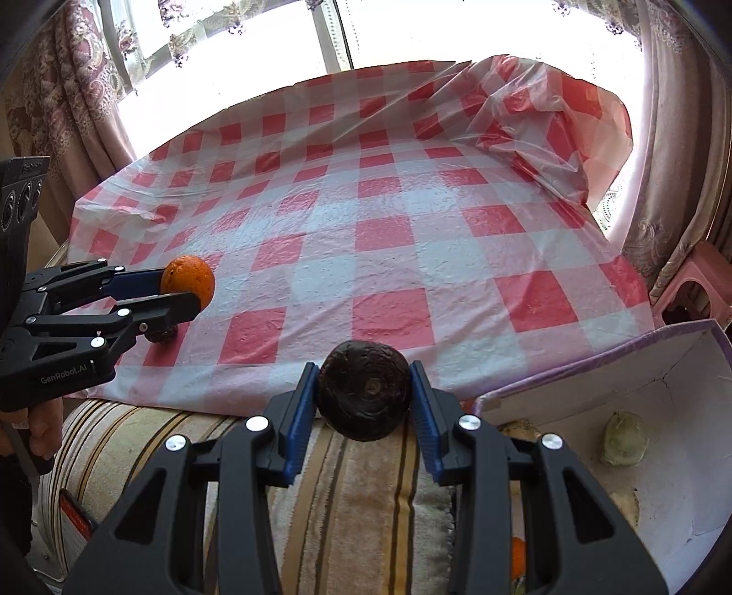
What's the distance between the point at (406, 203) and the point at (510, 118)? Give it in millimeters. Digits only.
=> 222
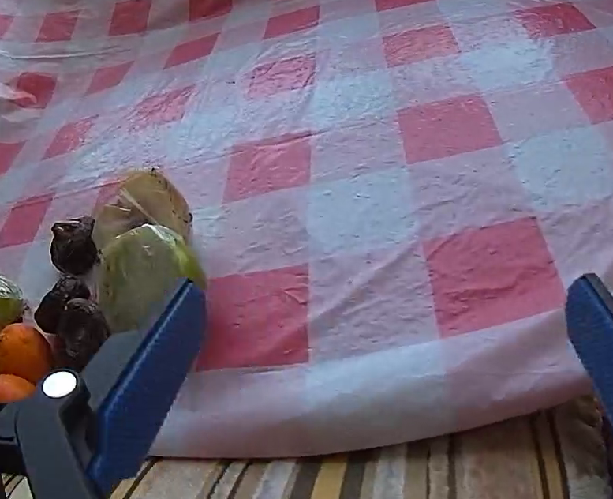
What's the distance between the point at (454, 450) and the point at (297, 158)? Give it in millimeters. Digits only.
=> 196
